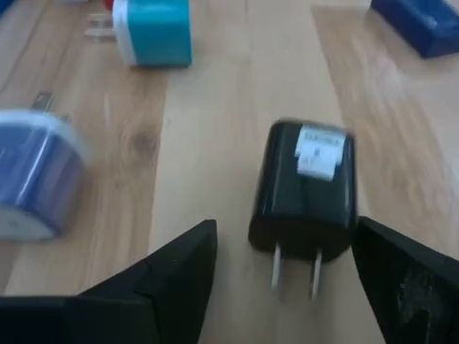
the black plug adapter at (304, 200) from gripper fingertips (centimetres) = 2.1
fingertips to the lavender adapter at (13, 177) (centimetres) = 8.8
